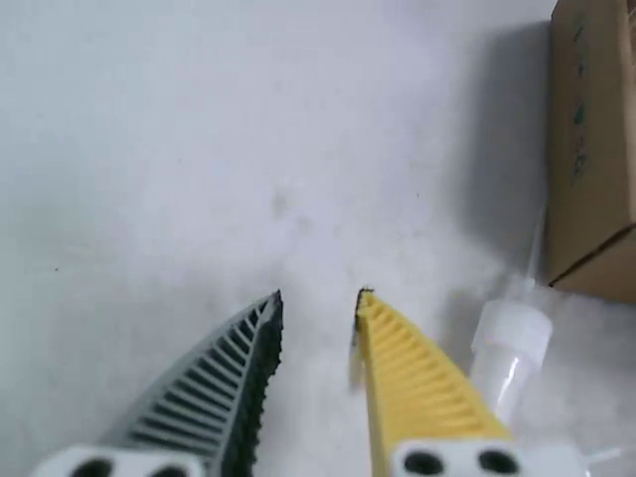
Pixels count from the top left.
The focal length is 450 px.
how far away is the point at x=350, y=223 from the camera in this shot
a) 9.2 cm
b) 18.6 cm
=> b
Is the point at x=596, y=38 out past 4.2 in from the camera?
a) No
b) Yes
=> b
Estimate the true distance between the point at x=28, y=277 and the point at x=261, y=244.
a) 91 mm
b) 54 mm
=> a
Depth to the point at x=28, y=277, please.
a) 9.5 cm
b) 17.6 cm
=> b
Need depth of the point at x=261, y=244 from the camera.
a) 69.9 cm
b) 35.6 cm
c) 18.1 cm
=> c
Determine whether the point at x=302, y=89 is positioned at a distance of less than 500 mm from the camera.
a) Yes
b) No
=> a
